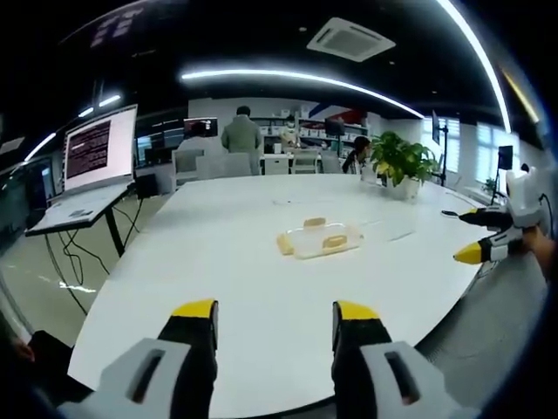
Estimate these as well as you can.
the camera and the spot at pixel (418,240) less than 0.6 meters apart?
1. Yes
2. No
1
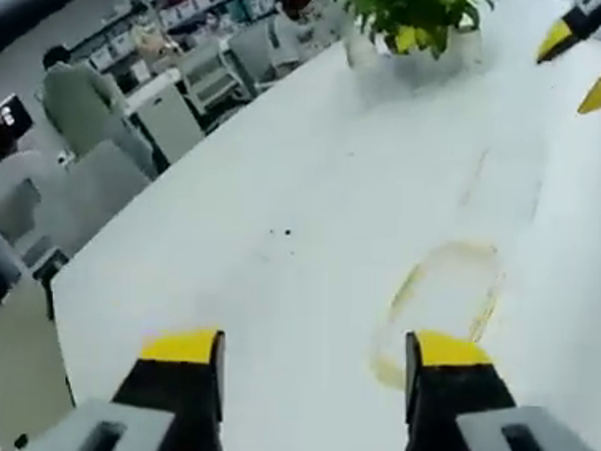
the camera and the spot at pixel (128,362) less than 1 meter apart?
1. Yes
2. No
1
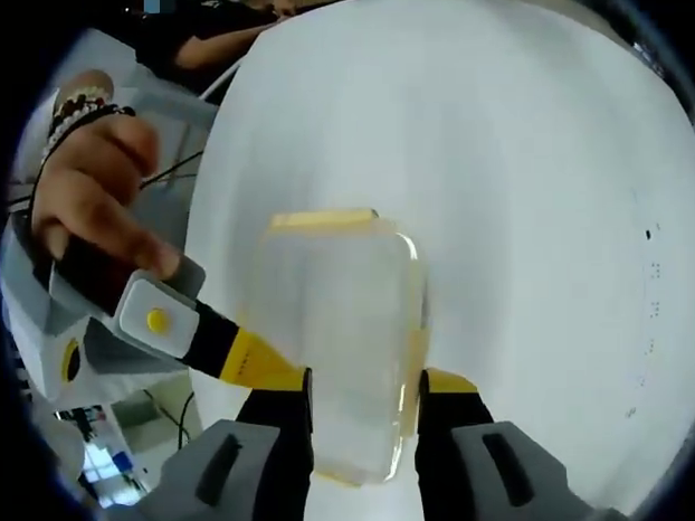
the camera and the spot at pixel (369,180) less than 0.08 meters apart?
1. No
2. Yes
1
